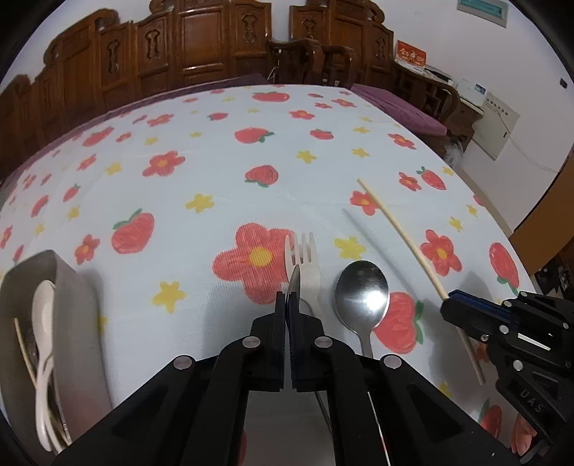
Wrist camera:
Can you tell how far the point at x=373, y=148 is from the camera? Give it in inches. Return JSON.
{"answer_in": 11.4}
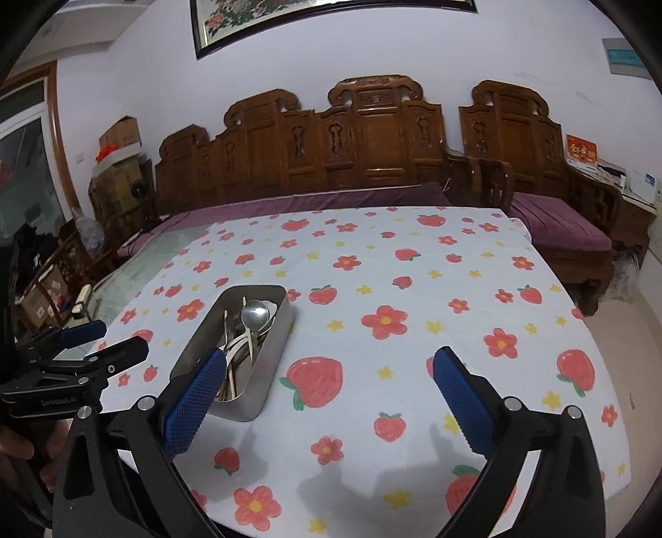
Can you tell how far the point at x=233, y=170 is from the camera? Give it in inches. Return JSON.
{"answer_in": 57.9}
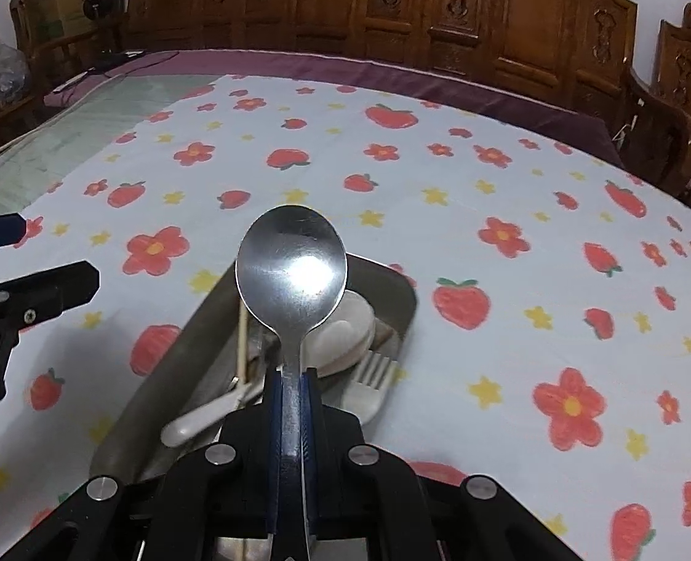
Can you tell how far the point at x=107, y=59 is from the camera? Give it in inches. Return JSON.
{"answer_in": 50.4}
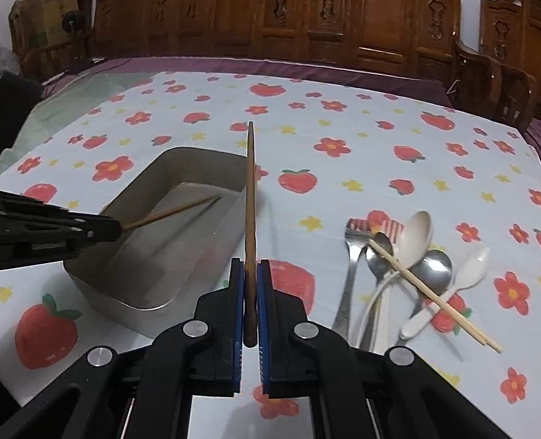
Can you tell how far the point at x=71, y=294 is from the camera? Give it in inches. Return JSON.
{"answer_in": 10.1}
